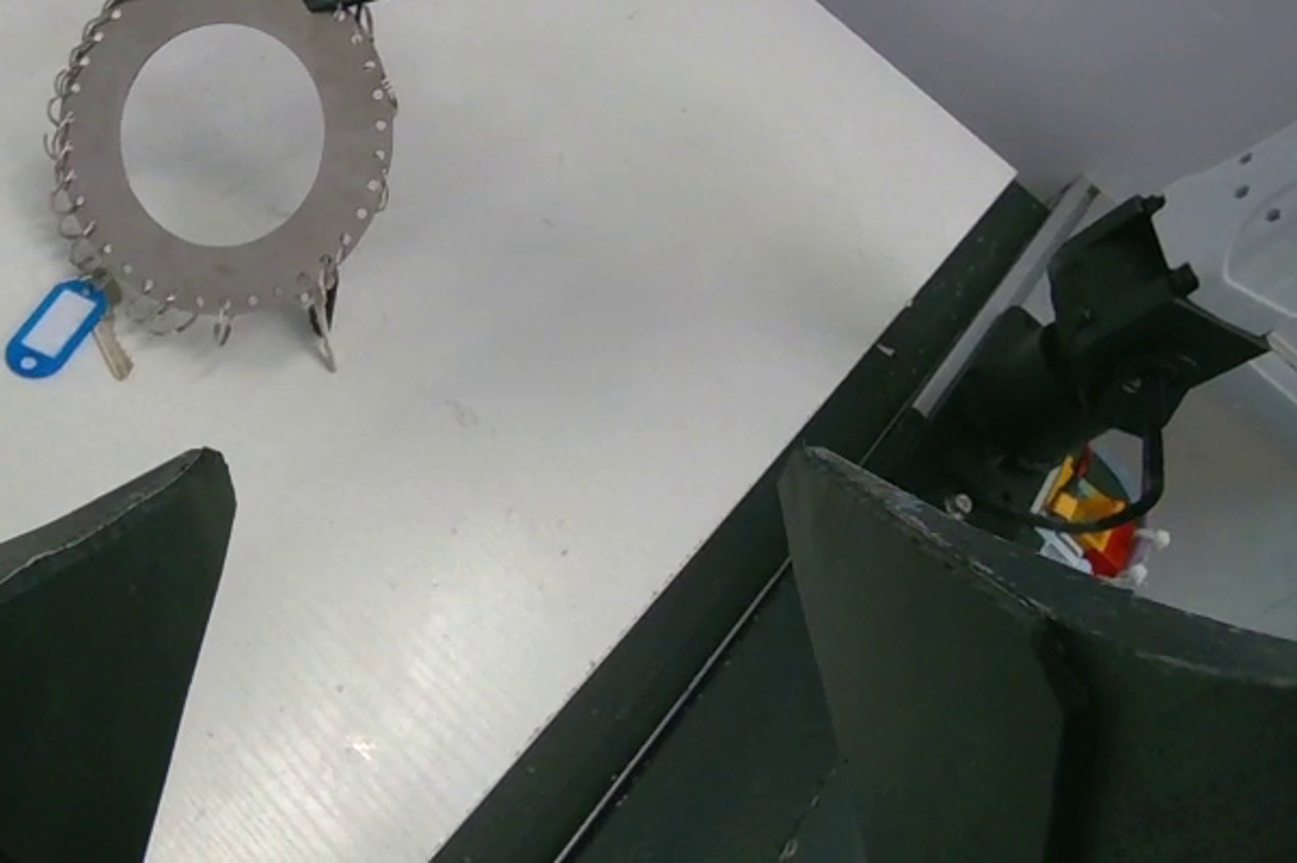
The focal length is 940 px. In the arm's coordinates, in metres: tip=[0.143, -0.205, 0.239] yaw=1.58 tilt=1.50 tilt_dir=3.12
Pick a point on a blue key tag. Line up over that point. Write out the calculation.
Blue key tag: at (48, 339)
Spot straight below the gripper: (302, 758)
Offset right in the image: about -0.122 m
Offset up in the image: about 0.147 m
Image right, in the arm's axes = (cos(yaw), sin(yaw)) = (cos(1.58), sin(1.58)) = (-0.009, 1.000)
Image up, in the arm's axes = (-sin(yaw), cos(yaw)) = (-1.000, -0.009)
Move = offset right * image right + offset up * image up = -0.122 * (-0.009, 1.000) + 0.147 * (-1.000, -0.009) = (-0.146, -0.123) m
New position = tip + move = (0.143, -0.205) + (-0.146, -0.123) = (-0.003, -0.328) m
Distance to move = sqrt((-0.146)^2 + (-0.123)^2) = 0.191 m
Lined up already (within 0.02 m)? 0.191 >= 0.02, so no
